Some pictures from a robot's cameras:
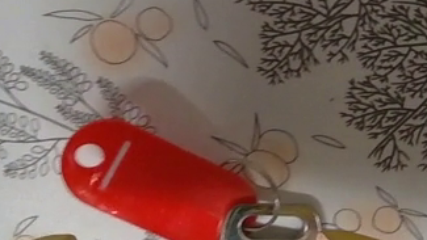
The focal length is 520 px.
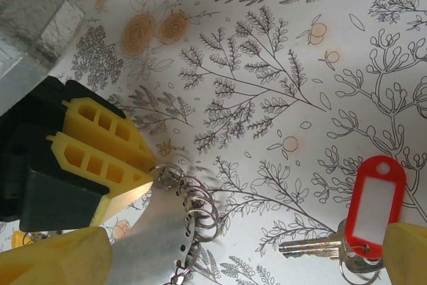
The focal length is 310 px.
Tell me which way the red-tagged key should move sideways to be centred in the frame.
left
